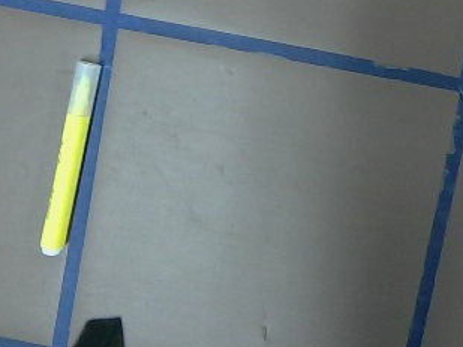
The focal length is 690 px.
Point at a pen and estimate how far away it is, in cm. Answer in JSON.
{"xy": [86, 71], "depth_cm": 46.0}
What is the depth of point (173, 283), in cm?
48.2
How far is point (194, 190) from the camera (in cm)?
47.5
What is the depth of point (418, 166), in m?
0.47
